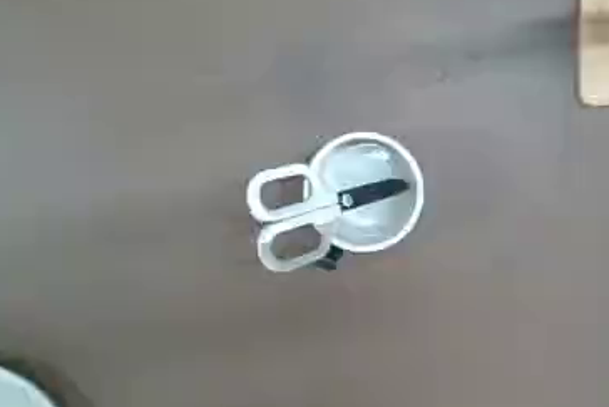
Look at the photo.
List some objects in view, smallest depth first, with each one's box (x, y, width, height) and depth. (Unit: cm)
- white scissors: [246, 162, 164, 111], 52.7 cm
- white cup: [246, 132, 177, 141], 57.7 cm

